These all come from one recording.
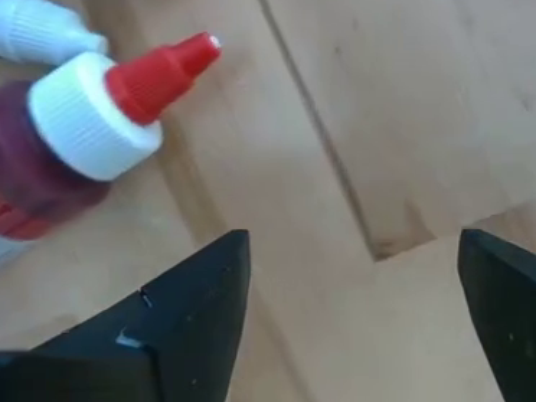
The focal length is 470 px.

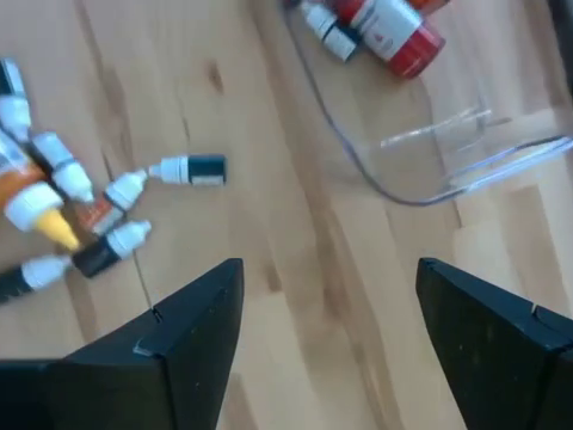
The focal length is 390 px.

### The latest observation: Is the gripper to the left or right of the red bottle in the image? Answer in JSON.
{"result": "left"}

